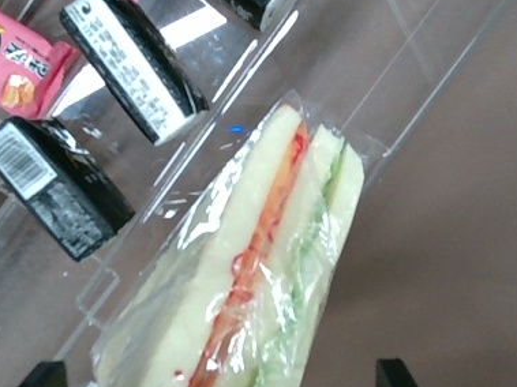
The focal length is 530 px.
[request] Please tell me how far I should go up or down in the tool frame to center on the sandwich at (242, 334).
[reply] up: 6mm
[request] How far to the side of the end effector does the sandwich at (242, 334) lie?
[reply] right: 4mm
